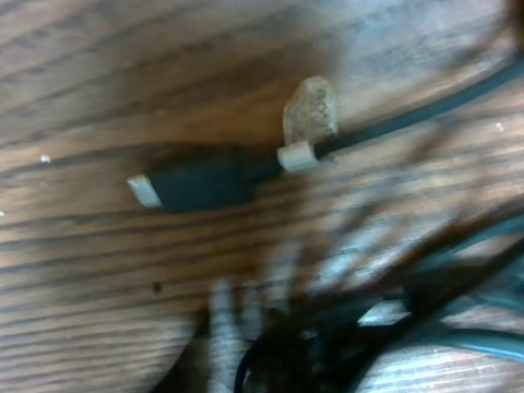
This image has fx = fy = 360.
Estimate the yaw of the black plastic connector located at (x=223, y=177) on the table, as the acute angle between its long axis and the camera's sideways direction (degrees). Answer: about 11°
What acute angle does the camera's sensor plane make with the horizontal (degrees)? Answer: about 21°
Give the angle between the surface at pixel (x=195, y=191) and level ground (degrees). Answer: about 10°
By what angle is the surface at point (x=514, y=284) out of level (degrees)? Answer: about 5°
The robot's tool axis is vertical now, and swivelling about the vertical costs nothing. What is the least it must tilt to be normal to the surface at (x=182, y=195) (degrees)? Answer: about 10°
